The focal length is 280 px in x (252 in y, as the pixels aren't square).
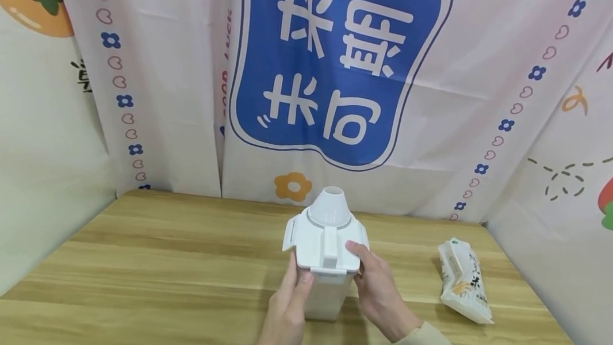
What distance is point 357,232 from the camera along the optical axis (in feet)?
1.516

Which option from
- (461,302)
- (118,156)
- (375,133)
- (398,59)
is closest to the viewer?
(461,302)

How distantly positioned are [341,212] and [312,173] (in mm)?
254

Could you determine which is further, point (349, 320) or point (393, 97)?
point (393, 97)

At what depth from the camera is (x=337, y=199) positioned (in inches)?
18.62

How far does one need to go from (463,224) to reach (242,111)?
71.0 centimetres

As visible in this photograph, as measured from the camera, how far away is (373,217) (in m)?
0.790

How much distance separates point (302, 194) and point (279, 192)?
6.3 cm

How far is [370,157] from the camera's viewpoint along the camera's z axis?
2.200 ft

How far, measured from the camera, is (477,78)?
2.001 feet

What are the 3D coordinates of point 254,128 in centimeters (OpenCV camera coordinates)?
(-11.8, -11.2, 64.9)

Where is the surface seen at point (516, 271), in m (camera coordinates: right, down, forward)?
(0.511, 0.269, 0.625)

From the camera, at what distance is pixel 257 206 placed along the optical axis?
75.6cm

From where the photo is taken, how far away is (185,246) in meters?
0.602

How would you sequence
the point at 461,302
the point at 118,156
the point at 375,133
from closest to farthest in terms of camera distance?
the point at 461,302 < the point at 375,133 < the point at 118,156

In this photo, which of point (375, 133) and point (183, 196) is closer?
point (375, 133)

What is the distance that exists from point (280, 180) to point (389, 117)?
1.066ft

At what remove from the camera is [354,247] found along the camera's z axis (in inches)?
16.38

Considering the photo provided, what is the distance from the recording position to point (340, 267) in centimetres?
39.0

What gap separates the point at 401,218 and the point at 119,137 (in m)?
0.762

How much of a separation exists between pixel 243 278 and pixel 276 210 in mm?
237

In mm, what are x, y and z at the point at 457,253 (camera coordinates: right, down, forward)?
(321, 192, 559)

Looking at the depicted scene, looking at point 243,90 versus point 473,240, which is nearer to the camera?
point 243,90
